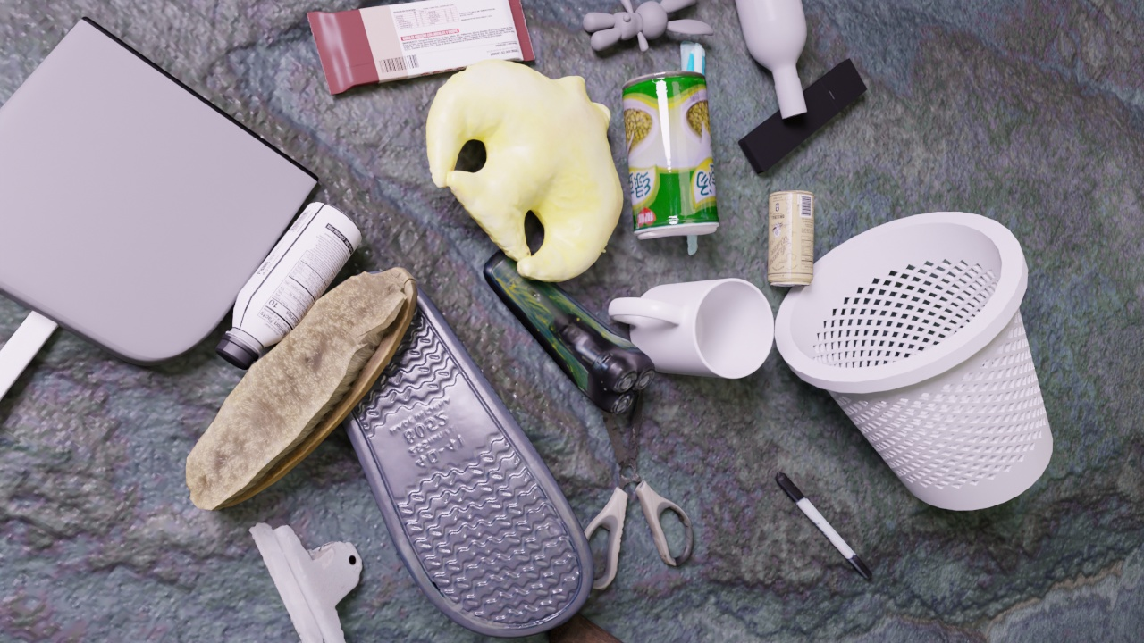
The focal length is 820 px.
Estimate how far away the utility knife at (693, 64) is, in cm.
68.2
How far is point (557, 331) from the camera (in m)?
0.58
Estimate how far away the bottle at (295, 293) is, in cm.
52.2
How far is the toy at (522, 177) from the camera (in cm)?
59.3
